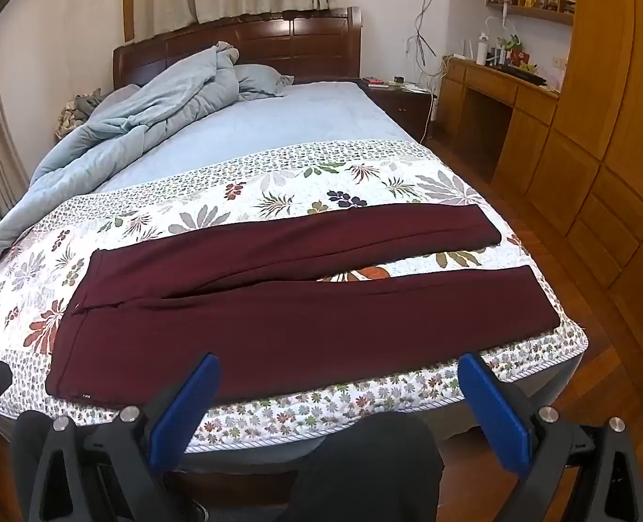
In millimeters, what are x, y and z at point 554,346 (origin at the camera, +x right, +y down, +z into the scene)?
(371, 133, 330)

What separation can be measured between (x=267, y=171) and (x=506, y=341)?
65.4 cm

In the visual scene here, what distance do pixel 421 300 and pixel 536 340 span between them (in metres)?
0.204

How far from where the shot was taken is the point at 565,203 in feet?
3.315

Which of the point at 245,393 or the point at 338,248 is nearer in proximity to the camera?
the point at 245,393

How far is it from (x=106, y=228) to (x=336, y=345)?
2.293ft

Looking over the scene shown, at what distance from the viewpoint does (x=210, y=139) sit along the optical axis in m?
0.980

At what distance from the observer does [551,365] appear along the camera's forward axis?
32.0 centimetres

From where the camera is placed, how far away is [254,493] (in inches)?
19.93

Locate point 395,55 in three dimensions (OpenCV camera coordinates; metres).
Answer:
(0.517, -1.556, 1.702)

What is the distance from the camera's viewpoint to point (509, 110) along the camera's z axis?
53.87 inches

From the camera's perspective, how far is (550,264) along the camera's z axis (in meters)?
1.085

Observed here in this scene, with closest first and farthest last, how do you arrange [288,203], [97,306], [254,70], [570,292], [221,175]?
1. [97,306]
2. [288,203]
3. [221,175]
4. [570,292]
5. [254,70]

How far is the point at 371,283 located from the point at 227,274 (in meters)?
0.221

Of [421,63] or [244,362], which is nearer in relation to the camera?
[244,362]

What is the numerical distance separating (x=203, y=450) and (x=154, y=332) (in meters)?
0.182

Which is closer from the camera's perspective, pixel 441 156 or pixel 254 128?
pixel 254 128

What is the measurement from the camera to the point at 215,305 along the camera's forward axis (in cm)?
39.7

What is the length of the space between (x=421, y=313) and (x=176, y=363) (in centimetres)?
34.2

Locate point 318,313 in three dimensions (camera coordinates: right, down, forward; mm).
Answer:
(-4, 71, 382)

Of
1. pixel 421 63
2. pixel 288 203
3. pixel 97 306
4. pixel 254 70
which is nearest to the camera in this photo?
pixel 97 306

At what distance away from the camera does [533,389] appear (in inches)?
15.98

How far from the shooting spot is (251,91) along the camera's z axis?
1.307 metres
